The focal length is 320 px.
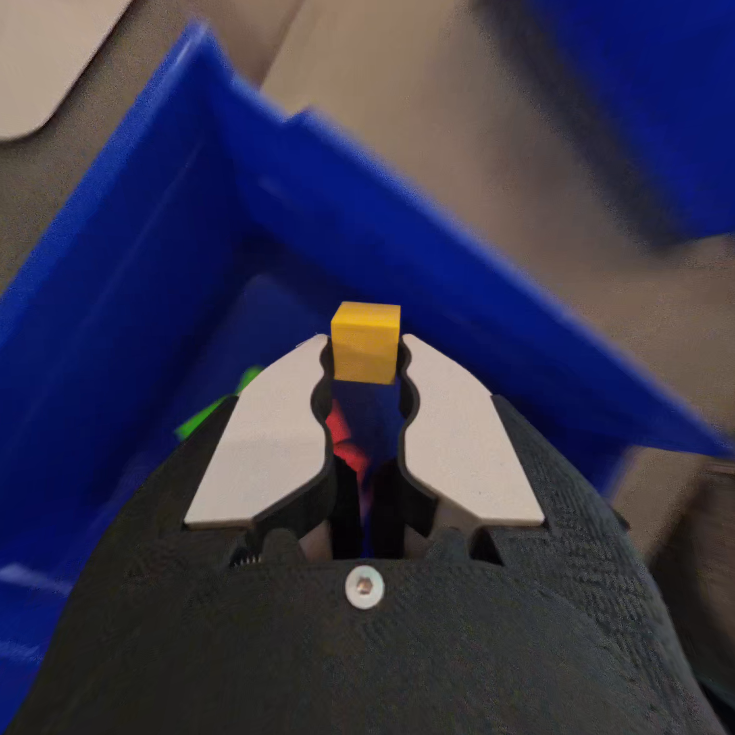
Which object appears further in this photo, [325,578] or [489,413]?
[489,413]

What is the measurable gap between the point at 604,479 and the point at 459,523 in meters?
0.201

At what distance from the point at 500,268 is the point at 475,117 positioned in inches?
6.34

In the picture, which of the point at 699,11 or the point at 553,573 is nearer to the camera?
the point at 553,573

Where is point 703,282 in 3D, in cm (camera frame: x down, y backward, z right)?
(-7.3, -27.3, 28.5)

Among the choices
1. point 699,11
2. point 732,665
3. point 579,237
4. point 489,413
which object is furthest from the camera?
point 732,665

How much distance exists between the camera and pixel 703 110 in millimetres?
192

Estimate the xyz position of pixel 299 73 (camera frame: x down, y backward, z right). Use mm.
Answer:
(-171, -186, -39)

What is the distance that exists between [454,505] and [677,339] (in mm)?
328

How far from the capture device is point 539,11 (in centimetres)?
21.1

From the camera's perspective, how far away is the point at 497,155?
0.219 m

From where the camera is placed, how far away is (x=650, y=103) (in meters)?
0.209

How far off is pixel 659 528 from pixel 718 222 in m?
0.259

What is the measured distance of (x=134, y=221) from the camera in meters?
0.105

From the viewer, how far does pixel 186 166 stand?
0.112 m

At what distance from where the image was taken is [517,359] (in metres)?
0.181

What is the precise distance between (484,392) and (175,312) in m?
0.156

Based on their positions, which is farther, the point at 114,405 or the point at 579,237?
the point at 579,237

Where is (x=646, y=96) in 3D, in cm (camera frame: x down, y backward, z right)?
(-17.5, -20.7, 18.0)

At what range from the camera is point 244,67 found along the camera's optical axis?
0.180 meters

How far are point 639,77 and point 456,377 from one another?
255mm

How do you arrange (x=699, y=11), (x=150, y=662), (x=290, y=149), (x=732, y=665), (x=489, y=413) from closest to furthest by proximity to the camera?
(x=150, y=662), (x=489, y=413), (x=290, y=149), (x=699, y=11), (x=732, y=665)

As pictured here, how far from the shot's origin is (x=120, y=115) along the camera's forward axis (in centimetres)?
17.1
